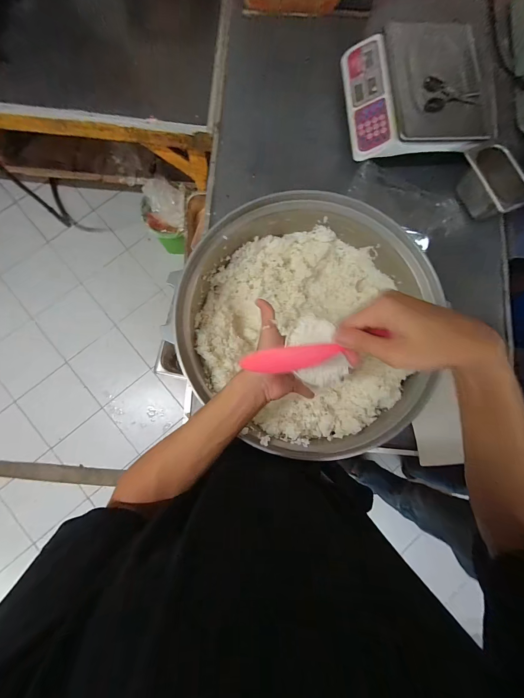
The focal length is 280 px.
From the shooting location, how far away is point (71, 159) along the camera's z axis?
4.345ft

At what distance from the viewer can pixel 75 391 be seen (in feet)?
4.73

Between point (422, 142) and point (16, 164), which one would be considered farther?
point (16, 164)

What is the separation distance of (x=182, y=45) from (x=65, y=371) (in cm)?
141.9

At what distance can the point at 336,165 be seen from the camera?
72.5 centimetres

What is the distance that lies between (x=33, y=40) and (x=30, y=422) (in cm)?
146.5

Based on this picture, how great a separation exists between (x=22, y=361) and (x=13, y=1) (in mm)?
1354

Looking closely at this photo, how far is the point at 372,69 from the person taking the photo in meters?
0.73

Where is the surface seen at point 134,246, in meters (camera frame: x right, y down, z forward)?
(-0.711, -0.574, 1.585)

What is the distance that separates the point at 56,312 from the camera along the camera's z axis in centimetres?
143.3

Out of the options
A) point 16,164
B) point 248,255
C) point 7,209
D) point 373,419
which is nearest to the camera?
point 373,419

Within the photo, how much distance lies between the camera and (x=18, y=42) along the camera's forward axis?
81.5cm

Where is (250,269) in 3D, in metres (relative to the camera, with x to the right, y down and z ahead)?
(-0.025, -0.171, 0.607)

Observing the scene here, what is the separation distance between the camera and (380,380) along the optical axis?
1.720 feet

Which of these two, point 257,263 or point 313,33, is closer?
point 257,263

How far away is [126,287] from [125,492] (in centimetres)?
148.9

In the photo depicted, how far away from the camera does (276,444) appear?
474 millimetres

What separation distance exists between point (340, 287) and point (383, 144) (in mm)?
408

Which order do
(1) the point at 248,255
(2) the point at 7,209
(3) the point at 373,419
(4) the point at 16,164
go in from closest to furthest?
(3) the point at 373,419 → (1) the point at 248,255 → (4) the point at 16,164 → (2) the point at 7,209

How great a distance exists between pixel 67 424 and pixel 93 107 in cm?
131.7

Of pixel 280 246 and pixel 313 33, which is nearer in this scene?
pixel 280 246

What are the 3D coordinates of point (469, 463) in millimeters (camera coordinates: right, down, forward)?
(233, 129, 318)

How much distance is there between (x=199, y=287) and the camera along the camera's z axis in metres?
0.53
